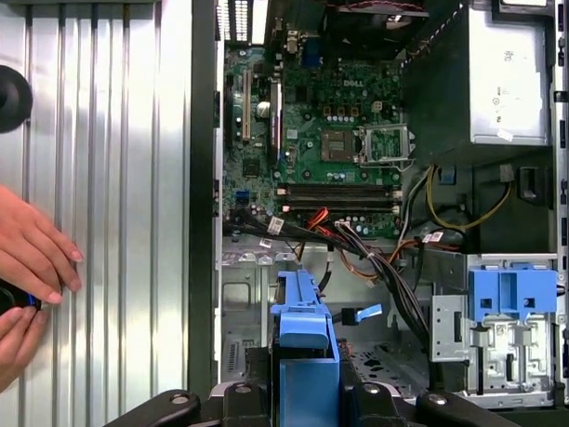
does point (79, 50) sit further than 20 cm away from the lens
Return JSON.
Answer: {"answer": true}
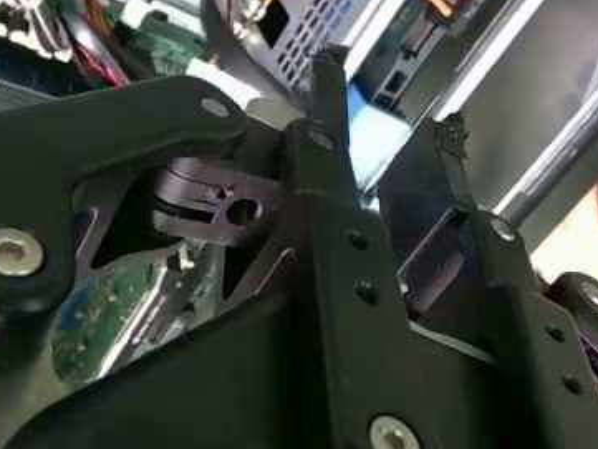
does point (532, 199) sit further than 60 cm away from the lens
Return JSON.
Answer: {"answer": false}
